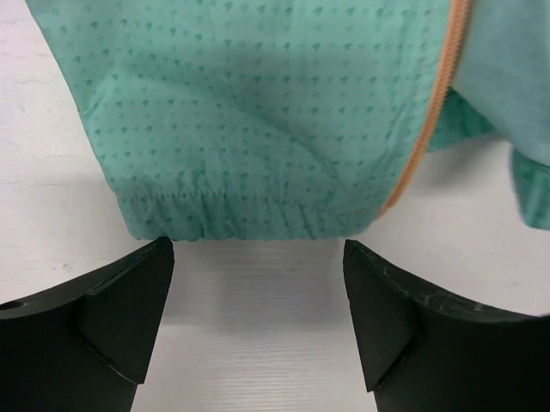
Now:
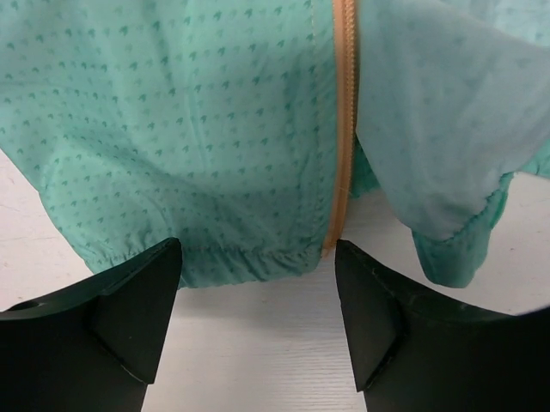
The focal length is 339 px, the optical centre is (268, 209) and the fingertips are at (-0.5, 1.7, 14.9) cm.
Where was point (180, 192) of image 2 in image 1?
[250, 132]
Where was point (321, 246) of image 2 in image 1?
[379, 208]
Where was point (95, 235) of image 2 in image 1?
[144, 168]
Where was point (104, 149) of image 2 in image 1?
[174, 72]
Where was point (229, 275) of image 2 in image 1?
[281, 228]
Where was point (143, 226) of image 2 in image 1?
[197, 165]
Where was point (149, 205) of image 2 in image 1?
[207, 143]
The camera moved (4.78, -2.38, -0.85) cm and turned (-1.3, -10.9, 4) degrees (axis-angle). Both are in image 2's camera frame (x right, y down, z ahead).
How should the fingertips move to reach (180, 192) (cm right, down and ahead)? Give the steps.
Match in image 1: (250, 132)
Lens distortion: small
With the camera's turn undone = (250, 132) rotated by (1.3, 10.9, -4) degrees = (309, 123)
Shift in x = 309 − 180 = 129 px
Pixels from centre = 309 − 268 = 41 px
Depth = (focal length × move right − pixels from centre × move ahead) / shift = (339 × 4.78 − 41 × (-0.85)) / 129 = (1620.42 − (-34.85)) / 129 = 1655.27 / 129 = 12.8 cm
Right of the camera = (x − centre x) × depth / focal length = (180 − 268) × 12.8 / 339 = -3.3 cm
Down from the camera = (y − centre y) × depth / focal length = (192 − 209) × 12.8 / 339 = -0.6 cm
Offset = (right, down, depth) − fingertips = (-3.3, -0.6, 12.8) − (-0.5, 1.7, 14.9) = (-2.8, -2.3, -2.1) cm
Would the fingertips close on that exact spot? no
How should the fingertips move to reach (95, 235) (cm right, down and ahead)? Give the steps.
Match in image 1: (144, 168)
Lens distortion: small
With the camera's turn undone = (144, 168) rotated by (1.3, 10.9, -4) degrees = (210, 169)
Shift in x = 210 − 95 = 115 px
Pixels from centre = 210 − 268 = -58 px
Depth = (focal length × move right − pixels from centre × move ahead) / shift = (339 × 4.78 − (-58) × (-0.85)) / 115 = (1620.42 − 49.3) / 115 = 1571.12 / 115 = 13.7 cm
Right of the camera = (x − centre x) × depth / focal length = (95 − 268) × 13.7 / 339 = -7.0 cm
Down from the camera = (y − centre y) × depth / focal length = (235 − 209) × 13.7 / 339 = 1.1 cm
Offset = (right, down, depth) − fingertips = (-7.0, 1.1, 13.7) − (-0.5, 1.7, 14.9) = (-6.5, -0.6, -1.2) cm
Would the fingertips close on that exact spot? no
